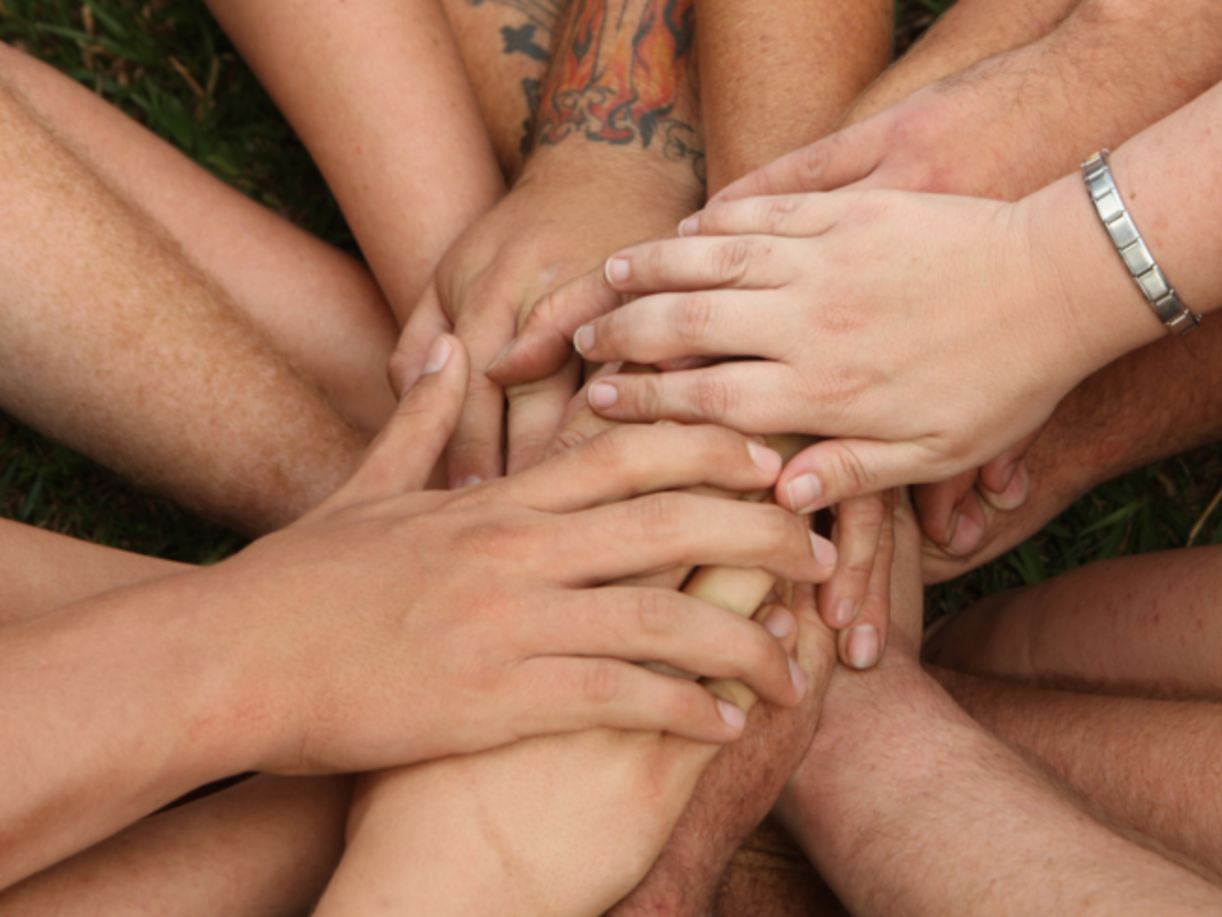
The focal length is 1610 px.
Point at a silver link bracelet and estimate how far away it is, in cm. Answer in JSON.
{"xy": [1134, 246], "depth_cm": 48.3}
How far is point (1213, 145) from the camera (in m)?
0.474
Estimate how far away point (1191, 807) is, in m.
0.517
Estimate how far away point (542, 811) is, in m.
0.484
